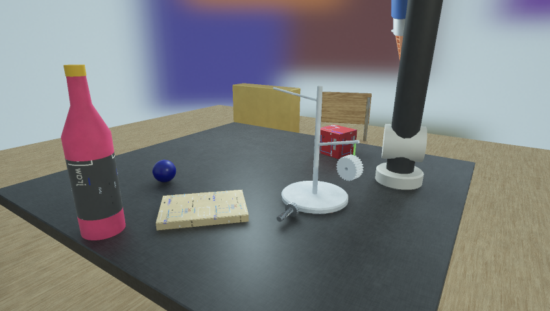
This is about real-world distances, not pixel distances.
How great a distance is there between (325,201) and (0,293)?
190.2 centimetres

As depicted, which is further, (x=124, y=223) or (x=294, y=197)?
(x=294, y=197)

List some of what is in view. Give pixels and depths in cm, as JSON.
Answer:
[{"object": "box", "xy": [336, 136], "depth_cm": 100.5}, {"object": "book", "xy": [202, 209], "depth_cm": 67.4}, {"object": "gear", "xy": [349, 167], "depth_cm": 63.8}, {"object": "bottle", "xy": [91, 162], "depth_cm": 55.2}]

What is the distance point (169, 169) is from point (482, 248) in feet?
6.909

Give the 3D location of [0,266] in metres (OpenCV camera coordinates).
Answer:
(-1.568, 0.637, 1.903)

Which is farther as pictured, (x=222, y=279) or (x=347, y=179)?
(x=347, y=179)

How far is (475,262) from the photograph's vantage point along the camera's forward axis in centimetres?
196.5

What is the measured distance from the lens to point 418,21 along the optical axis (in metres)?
0.663

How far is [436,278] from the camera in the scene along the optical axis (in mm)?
504

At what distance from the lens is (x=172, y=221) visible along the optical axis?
62.9 cm

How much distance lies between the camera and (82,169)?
0.551 metres

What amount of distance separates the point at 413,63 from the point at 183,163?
659 mm

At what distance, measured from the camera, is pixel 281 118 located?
7.273ft

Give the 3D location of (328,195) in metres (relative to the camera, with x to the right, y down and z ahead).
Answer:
(0.120, 0.089, 0.744)

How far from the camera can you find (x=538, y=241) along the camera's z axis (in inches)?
85.68

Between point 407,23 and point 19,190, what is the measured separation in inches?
37.69

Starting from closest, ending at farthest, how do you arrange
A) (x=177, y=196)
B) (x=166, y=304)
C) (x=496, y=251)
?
(x=166, y=304) < (x=177, y=196) < (x=496, y=251)

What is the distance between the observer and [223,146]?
1.135 m
